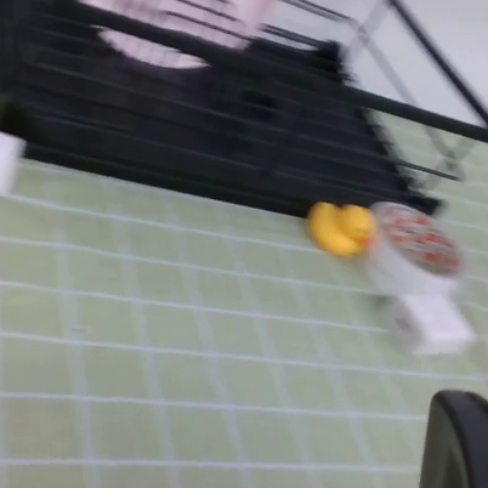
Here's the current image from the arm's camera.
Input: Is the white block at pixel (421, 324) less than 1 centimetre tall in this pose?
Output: No.
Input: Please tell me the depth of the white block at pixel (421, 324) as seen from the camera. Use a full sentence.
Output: In camera coordinates, the white block at pixel (421, 324) has a depth of 57.1 centimetres.
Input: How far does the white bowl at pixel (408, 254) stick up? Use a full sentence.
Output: The white bowl at pixel (408, 254) stands 3.7 centimetres high.
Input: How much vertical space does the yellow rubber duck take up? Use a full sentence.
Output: The yellow rubber duck rises 3.8 centimetres from the countertop.
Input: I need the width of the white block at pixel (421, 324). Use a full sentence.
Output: The physical width of the white block at pixel (421, 324) comes out to 6.4 centimetres.
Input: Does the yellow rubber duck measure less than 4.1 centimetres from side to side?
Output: No.
